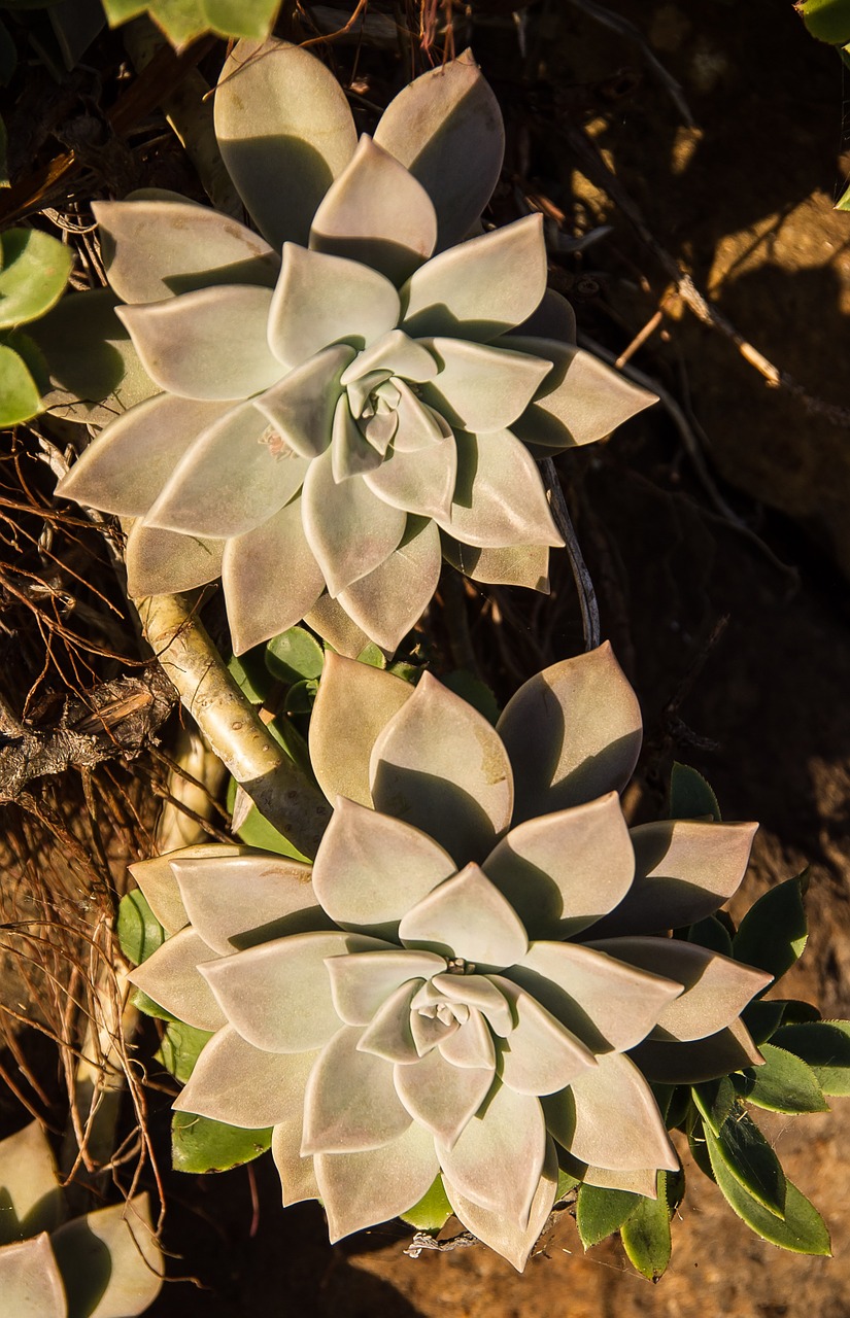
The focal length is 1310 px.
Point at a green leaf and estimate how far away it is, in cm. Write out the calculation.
Pixel: (766, 1222)
Endpoints: (705, 1139), (830, 1252)
Span in pixels = √((830 − 705)² + (1252 − 1139)²) = 169 px
Physical span ≈ 3.2 cm
Depth = focal length × physical span ÷ span in pixels = 1310 × 3.2 ÷ 169 = 24.8 cm
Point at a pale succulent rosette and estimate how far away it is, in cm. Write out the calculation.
Pixel: (456, 957)
Endpoints: (225, 1120), (751, 825)
Span in pixels = √((751 − 225)² + (1120 − 825)²) = 603 px
Physical span ≈ 10.0 cm
Depth = focal length × physical span ÷ span in pixels = 1310 × 10.0 ÷ 603 = 21.7 cm
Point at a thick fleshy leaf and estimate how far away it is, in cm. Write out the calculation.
Pixel: (281, 135)
Endpoints: (270, 37), (294, 240)
Span in pixels = √((294 − 270)² + (240 − 37)²) = 204 px
Physical span ≈ 3.3 cm
Depth = focal length × physical span ÷ span in pixels = 1310 × 3.3 ÷ 204 = 21.2 cm
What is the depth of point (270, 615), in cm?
22.2
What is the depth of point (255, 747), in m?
0.250
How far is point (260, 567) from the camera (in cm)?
22.0
